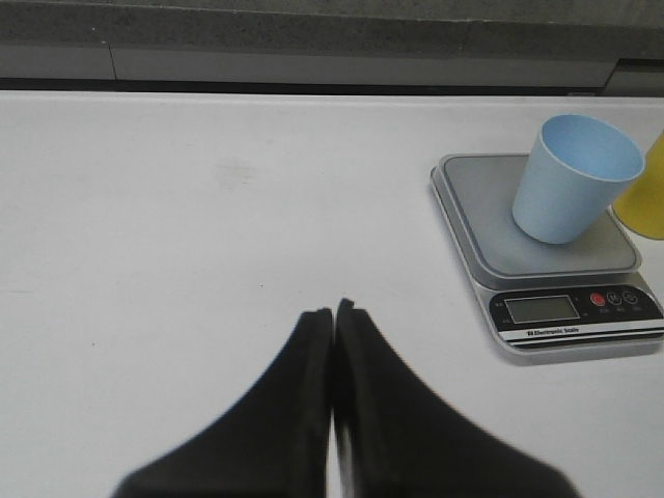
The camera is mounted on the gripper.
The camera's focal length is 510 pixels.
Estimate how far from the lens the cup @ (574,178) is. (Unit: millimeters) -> 355 mm
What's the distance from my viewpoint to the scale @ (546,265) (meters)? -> 0.402 m
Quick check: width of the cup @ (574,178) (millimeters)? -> 71 mm
